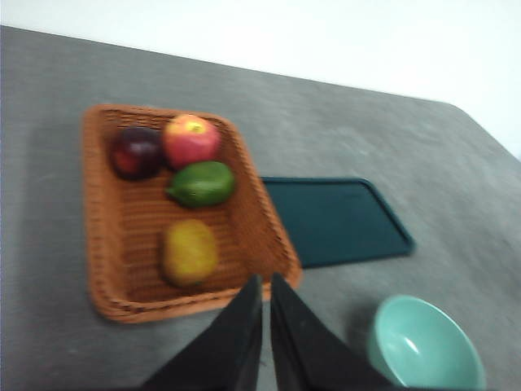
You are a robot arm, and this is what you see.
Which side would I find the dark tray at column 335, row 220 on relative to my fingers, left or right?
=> right
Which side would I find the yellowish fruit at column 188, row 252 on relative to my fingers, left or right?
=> left
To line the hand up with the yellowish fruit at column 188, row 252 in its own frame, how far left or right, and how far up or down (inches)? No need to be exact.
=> 3 inches to the left / 4 inches down
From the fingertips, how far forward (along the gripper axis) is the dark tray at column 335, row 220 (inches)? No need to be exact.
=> 16 inches
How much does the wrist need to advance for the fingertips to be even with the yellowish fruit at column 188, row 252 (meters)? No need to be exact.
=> 0.21 meters
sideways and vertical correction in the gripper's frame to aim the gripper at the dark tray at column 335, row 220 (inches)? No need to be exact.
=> 4 inches to the right / 6 inches down
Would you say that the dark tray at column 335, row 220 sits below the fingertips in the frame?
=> no
